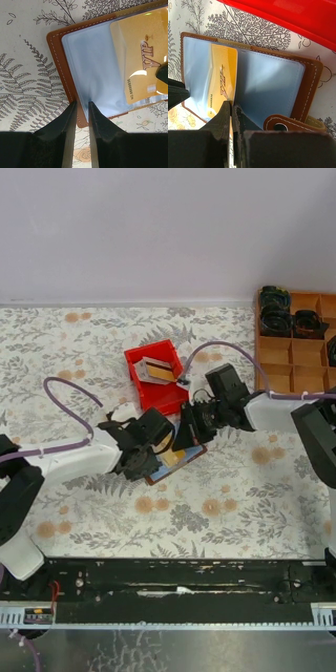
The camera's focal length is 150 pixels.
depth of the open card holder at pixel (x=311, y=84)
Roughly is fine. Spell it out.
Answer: eleven centimetres
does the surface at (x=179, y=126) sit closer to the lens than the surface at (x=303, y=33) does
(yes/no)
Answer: no
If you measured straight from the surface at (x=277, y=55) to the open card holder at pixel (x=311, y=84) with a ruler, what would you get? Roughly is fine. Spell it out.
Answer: three centimetres
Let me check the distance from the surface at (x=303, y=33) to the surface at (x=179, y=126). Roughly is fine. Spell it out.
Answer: twenty-three centimetres
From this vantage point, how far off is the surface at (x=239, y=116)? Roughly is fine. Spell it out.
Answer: ten centimetres
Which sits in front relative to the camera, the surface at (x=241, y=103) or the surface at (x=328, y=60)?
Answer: the surface at (x=328, y=60)
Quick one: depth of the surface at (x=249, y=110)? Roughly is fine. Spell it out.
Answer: fourteen centimetres
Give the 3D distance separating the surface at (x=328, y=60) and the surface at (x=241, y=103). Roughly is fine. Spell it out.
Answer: eight centimetres
